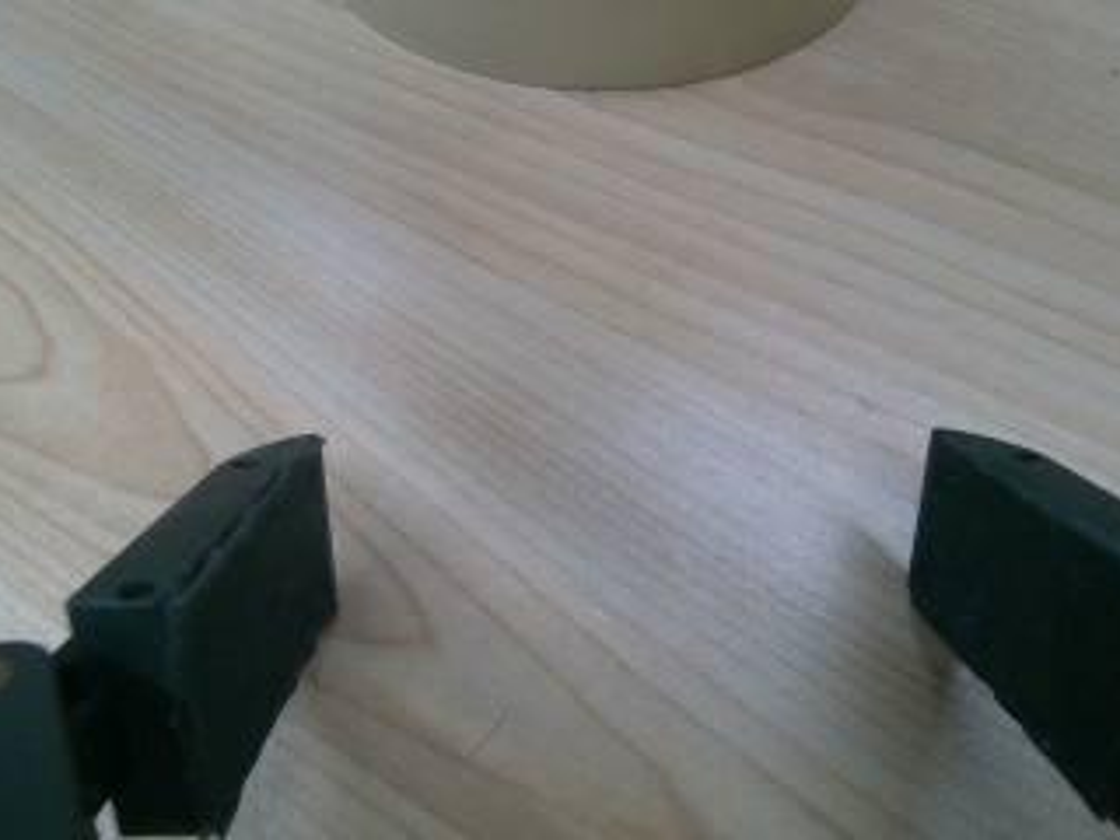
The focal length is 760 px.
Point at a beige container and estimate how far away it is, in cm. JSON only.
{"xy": [589, 43], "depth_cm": 14.1}
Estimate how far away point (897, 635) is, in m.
0.098
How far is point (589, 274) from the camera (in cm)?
12.7
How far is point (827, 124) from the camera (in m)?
0.145
